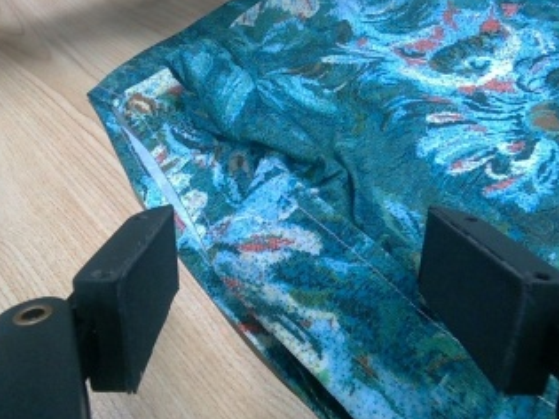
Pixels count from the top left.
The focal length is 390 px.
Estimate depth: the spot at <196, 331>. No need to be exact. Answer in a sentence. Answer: The spot at <196, 331> sits 118 mm from the camera.
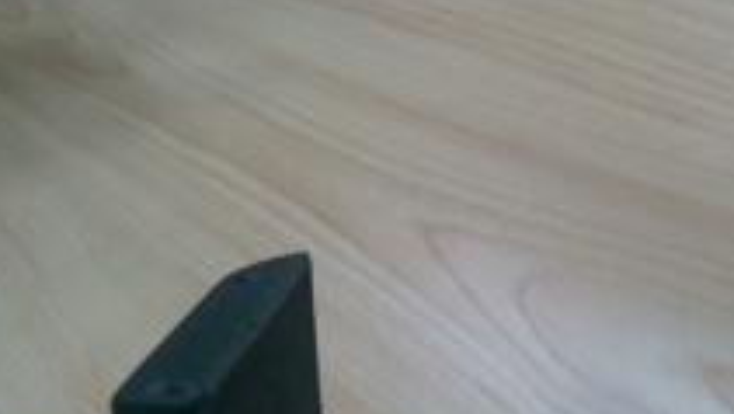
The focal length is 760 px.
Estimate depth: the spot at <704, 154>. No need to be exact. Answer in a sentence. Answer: The spot at <704, 154> sits 159 mm from the camera.
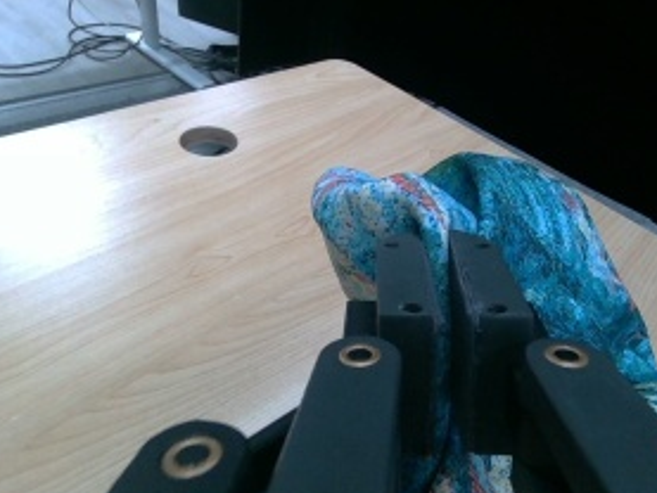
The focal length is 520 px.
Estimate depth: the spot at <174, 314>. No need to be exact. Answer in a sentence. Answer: The spot at <174, 314> sits 325 mm from the camera.
